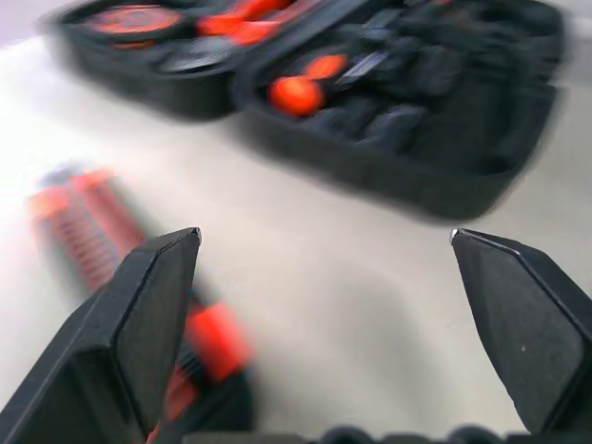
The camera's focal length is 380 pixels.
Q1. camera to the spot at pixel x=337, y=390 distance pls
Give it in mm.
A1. 115 millimeters

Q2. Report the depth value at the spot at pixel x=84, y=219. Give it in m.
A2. 0.146 meters

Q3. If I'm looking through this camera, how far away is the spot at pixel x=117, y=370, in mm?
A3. 59 millimeters

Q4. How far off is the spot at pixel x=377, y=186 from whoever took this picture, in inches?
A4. 6.8 inches

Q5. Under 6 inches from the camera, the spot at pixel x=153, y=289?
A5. yes

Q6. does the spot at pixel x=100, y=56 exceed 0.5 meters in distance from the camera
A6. no

